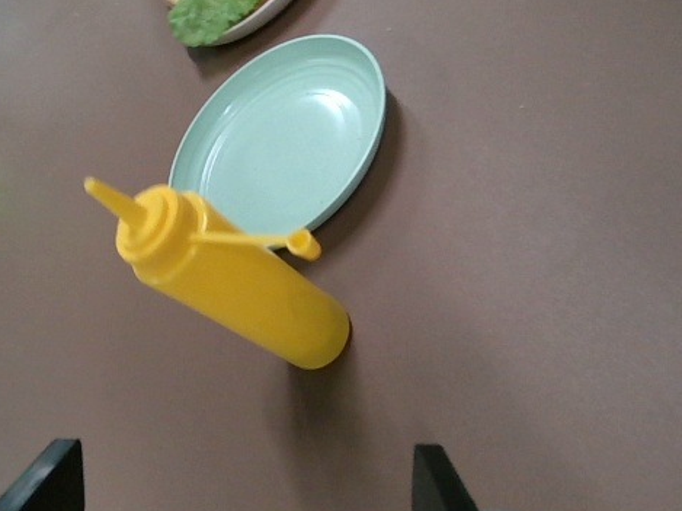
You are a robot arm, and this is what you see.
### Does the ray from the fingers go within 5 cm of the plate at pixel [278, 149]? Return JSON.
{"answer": false}

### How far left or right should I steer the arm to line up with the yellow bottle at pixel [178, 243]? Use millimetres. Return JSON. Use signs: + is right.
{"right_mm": -36}

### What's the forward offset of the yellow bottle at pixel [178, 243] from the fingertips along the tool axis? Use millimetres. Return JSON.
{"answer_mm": 82}

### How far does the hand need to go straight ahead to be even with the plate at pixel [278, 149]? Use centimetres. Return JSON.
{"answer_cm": 29.4}

